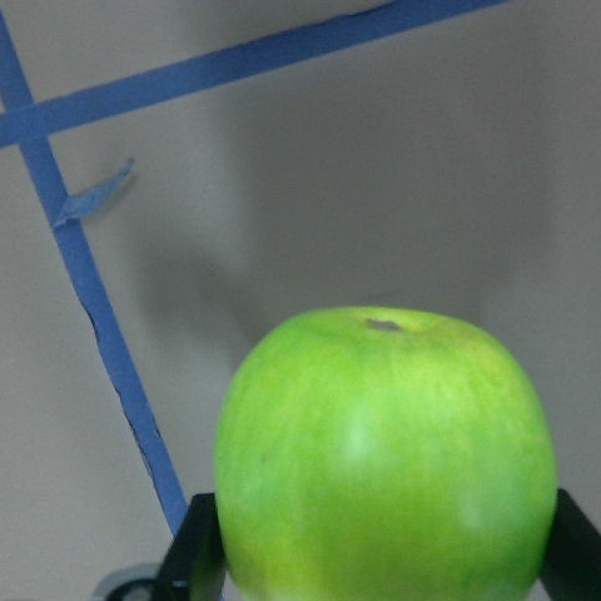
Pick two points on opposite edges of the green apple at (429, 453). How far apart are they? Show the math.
Real size ~ 8.6 cm
Edge pixels: (214, 453), (552, 453)
Apparent size = 552 - 214 = 338 px
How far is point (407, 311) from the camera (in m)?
0.179
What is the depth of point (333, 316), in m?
0.166
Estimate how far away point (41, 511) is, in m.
0.216
